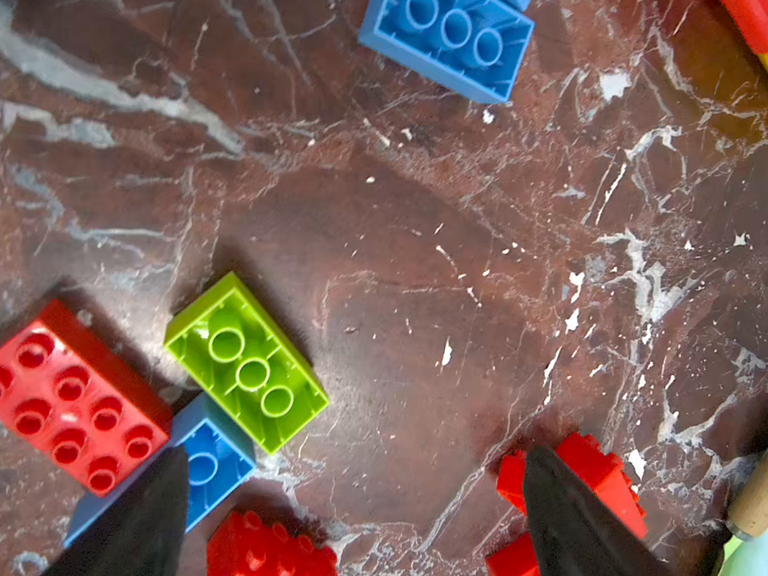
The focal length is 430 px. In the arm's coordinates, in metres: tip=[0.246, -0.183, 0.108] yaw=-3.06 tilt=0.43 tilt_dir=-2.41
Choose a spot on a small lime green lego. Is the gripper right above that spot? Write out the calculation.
Small lime green lego: pixel (226, 341)
Going straight down, the gripper lands at: (272, 307)
Error right in the picture ≈ -0.020 m
Error up in the picture ≈ -0.007 m
Picture right, in the arm's axes = (cos(yaw), sin(yaw)) = (cos(-3.06), sin(-3.06)) = (-0.997, -0.082)
Picture up, in the arm's axes = (-sin(yaw), cos(yaw)) = (0.082, -0.997)
Move = error right × picture right + error up × picture up = -0.020 × (-0.997, -0.082) + (-0.007) × (0.082, -0.997) = (0.019, 0.009) m
New position = tip + move = (0.246, -0.183) + (0.019, 0.009) = (0.265, -0.174) m
Distance to move = √(0.019² + 0.009²) = 0.021 m
Lined up (within 0.02 m)? 0.021 ≥ 0.02, so no
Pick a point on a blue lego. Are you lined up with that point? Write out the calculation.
Blue lego: pixel (439, 26)
Going straight down, the gripper lands at: (272, 307)
Error right in the picture ≈ 0.066 m
Error up in the picture ≈ 0.105 m
Picture right, in the arm's axes = (cos(yaw), sin(yaw)) = (cos(-3.06), sin(-3.06)) = (-0.997, -0.082)
Picture up, in the arm's axes = (-sin(yaw), cos(yaw)) = (0.082, -0.997)
Move = error right × picture right + error up × picture up = 0.066 × (-0.997, -0.082) + 0.105 × (0.082, -0.997) = (-0.057, -0.110) m
New position = tip + move = (0.246, -0.183) + (-0.057, -0.110) = (0.189, -0.293) m
Distance to move = √((-0.057)² + (-0.110)²) = 0.124 m
Lined up (within 0.02 m)? 0.124 ≥ 0.02, so no
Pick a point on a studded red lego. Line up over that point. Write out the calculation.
Studded red lego: pixel (68, 396)
Going straight down, the gripper lands at: (272, 307)
Error right in the picture ≈ -0.073 m
Error up in the picture ≈ -0.016 m
Picture right, in the arm's axes = (cos(yaw), sin(yaw)) = (cos(-3.06), sin(-3.06)) = (-0.997, -0.082)
Picture up, in the arm's axes = (-sin(yaw), cos(yaw)) = (0.082, -0.997)
Move = error right × picture right + error up × picture up = -0.073 × (-0.997, -0.082) + (-0.016) × (0.082, -0.997) = (0.071, 0.022) m
New position = tip + move = (0.246, -0.183) + (0.071, 0.022) = (0.317, -0.161) m
Distance to move = √(0.071² + 0.022²) = 0.074 m
Lined up before the move (within 0.02 m)? 0.074 ≥ 0.02, so no
